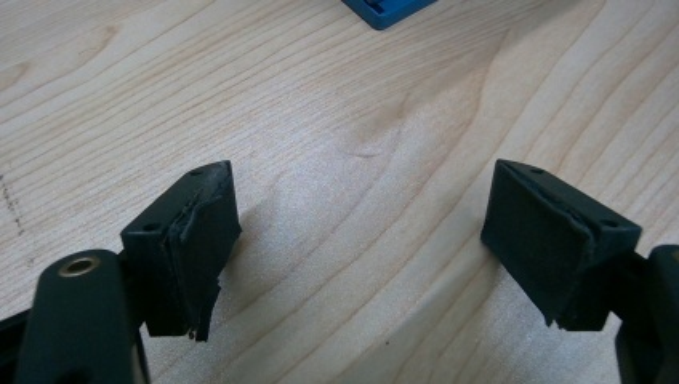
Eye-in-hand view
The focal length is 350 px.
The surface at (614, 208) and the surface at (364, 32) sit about 11 cm from each other.
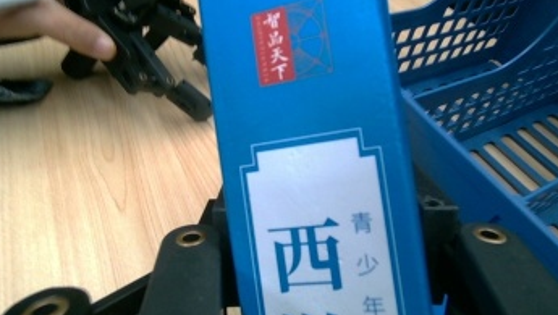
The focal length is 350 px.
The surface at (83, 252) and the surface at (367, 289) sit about 22 cm from each other.
